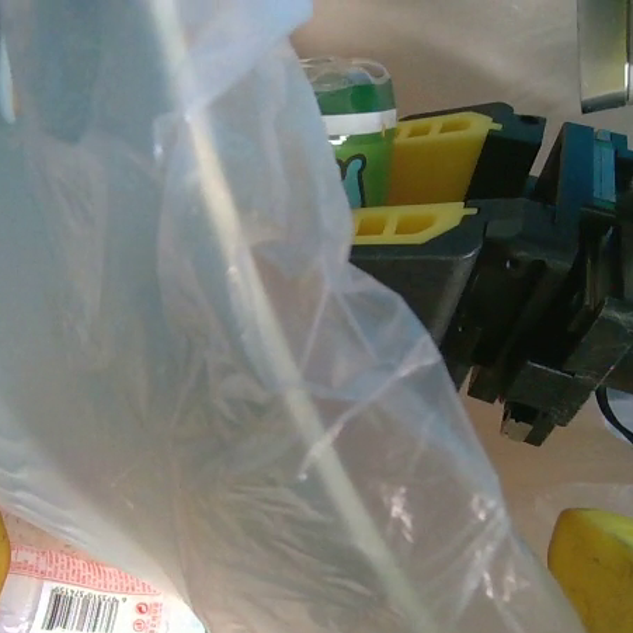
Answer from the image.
> I'd like to know the vertical offset, gripper frame, from my fingers' line to the barcode.
Options: up: 16.3 cm | down: 16.3 cm
down: 16.3 cm
> So how far away from us is the barcode in this picture?
Options: 46.2 cm | 26.0 cm
26.0 cm
> Would lining up on the barcode mean heading right?
Options: Yes | No
No
